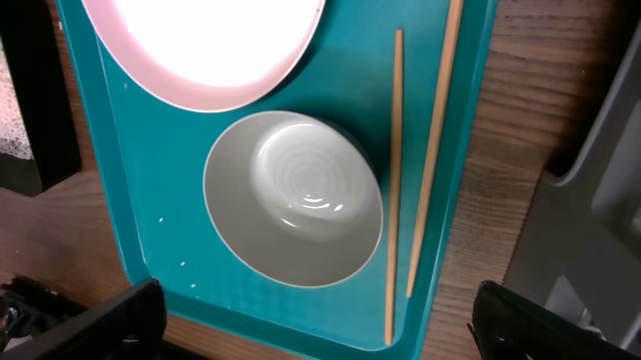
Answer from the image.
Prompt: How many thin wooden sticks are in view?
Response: There are two thin wooden sticks.

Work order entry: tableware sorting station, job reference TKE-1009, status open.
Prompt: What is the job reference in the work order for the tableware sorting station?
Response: TKE-1009

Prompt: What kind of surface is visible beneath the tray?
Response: The tray rests on a brown wood-grain surface.

Prompt: Would you say the chopsticks @ (396,180) is left or right of the gripper?
Response: Right, that's it.

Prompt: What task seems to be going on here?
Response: The gripper seems to be handling or arranging tableware on a tray.

